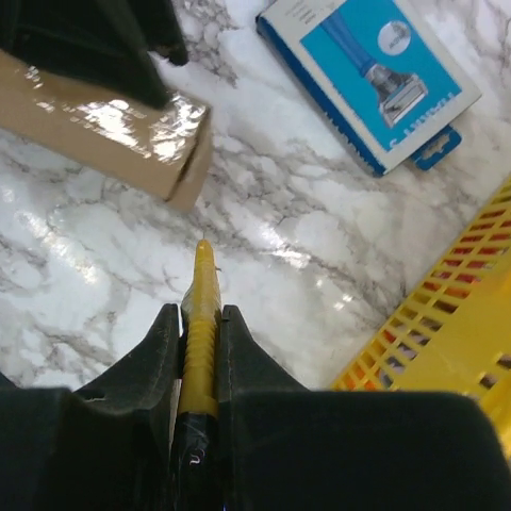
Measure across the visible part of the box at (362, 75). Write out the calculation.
Actual span ≈ 12.0 cm
Endpoints: (322, 108), (426, 25)
Span in pixels = √((426 - 322)² + (108 - 25)²) = 133 px
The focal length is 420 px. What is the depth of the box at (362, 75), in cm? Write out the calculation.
Distance from the camera = focal length × actual span / span in pixels = 420 × 12.0 / 133 = 37.9 cm
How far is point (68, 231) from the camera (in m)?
0.422
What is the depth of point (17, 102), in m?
0.232
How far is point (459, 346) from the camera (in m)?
0.284
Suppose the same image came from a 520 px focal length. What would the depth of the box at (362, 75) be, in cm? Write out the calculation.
Distance from the camera = focal length × actual span / span in pixels = 520 × 12.0 / 133 = 46.9 cm
